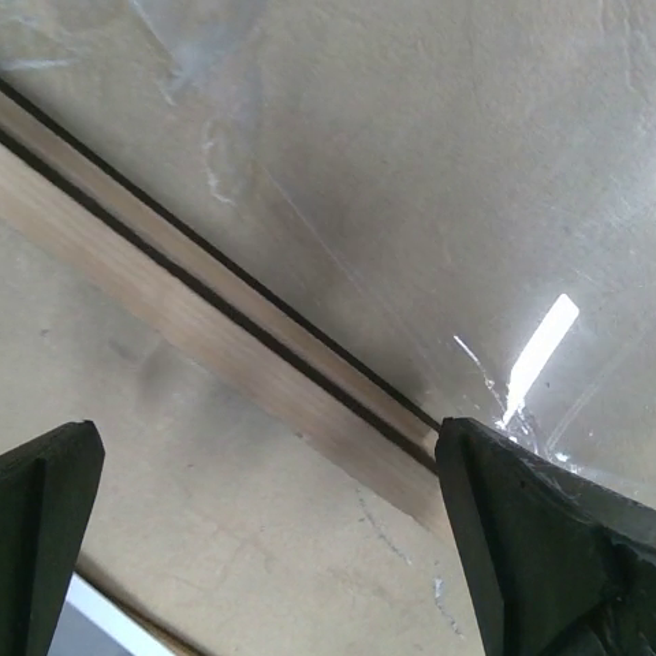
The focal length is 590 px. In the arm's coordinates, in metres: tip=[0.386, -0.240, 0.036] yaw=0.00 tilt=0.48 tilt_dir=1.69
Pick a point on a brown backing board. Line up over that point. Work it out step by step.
Brown backing board: pixel (149, 287)
Where the gripper would land: (270, 432)
Offset right in the picture ≈ -0.029 m
Offset up in the picture ≈ 0.036 m
Picture right, in the arm's axes = (cos(yaw), sin(yaw)) = (cos(0.00), sin(0.00)) = (1.000, 0.000)
Picture up, in the arm's axes = (-sin(yaw), cos(yaw)) = (0.000, 1.000)
Move = offset right × picture right + offset up × picture up = -0.029 × (1.000, 0.000) + 0.036 × (0.000, 1.000) = (-0.029, 0.036) m
Target = tip + move = (0.386, -0.240) + (-0.029, 0.036) = (0.357, -0.204) m
Distance to move = √((-0.029)² + 0.036²) = 0.046 m
Lined up already (within 0.02 m)? 0.046 ≥ 0.02, so no
